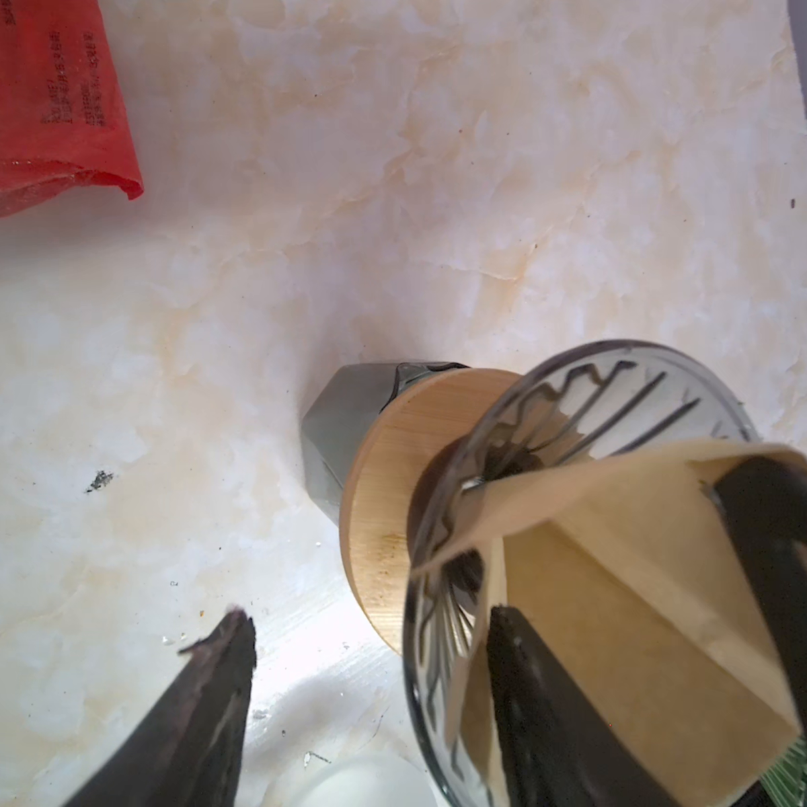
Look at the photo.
As seen by the hand camera, should the hand move up or down to line up on the round wooden collar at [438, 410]?
up
At what distance from the camera does the round wooden collar appear?
15.1 cm
From the jaws, how far left or right is the round wooden collar?
right 2.5 cm
